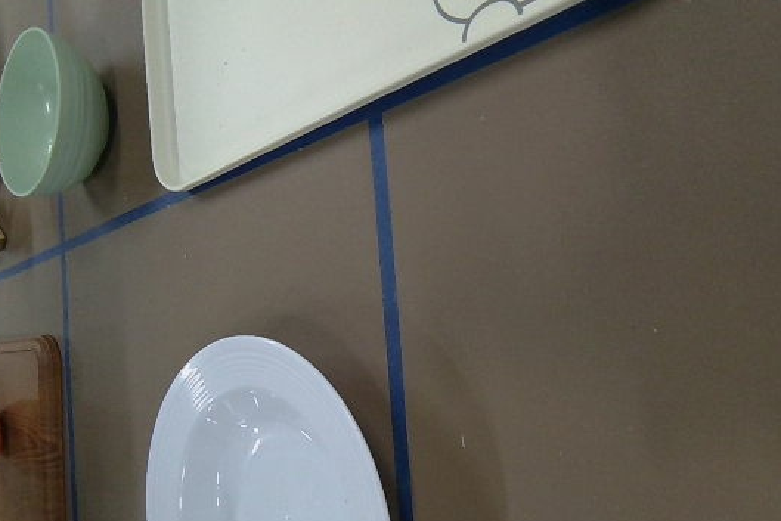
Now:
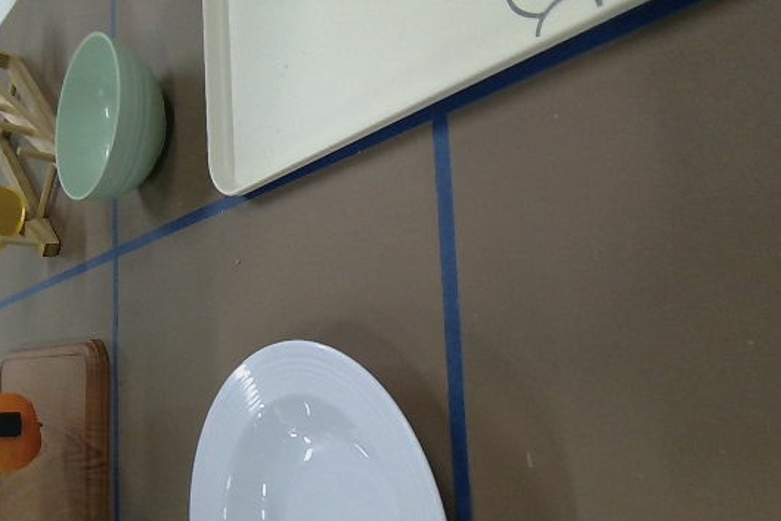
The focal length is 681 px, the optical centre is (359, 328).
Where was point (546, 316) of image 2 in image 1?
[475, 307]
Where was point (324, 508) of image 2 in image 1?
[275, 493]
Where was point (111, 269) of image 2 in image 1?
[59, 264]
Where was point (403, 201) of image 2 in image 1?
[342, 197]
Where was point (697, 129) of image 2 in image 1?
[605, 132]
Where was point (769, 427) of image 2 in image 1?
[670, 405]
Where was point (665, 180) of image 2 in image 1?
[577, 180]
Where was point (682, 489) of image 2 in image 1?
[597, 463]
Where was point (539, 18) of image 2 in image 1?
[465, 23]
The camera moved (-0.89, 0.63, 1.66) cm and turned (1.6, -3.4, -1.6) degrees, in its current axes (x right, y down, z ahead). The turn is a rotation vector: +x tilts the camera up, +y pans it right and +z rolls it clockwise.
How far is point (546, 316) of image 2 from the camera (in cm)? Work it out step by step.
Match in image 1: (475, 307)
Lens distortion: small
With the camera's turn undone = (475, 307) rotated by (-1.6, 3.4, 1.6) degrees = (517, 330)
Shift in x = 517 - 546 = -29 px
Pixels from centre = 517 - 359 = 158 px
Depth = (focal length · move right - pixels from centre · move ahead) / shift = (681 · (-0.89) - 158 · 1.66) / (-29) = (-606.09 - 262.28) / (-29) = -868.37 / (-29) = 29.9 cm
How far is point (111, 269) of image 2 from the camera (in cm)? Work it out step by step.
Match in image 1: (59, 264)
Lens distortion: small
With the camera's turn undone = (59, 264) rotated by (-1.6, 3.4, 1.6) degrees = (108, 277)
Shift in y = 277 - 269 = 8 px, too small to triangulate
Depth ≈ 64.7 cm
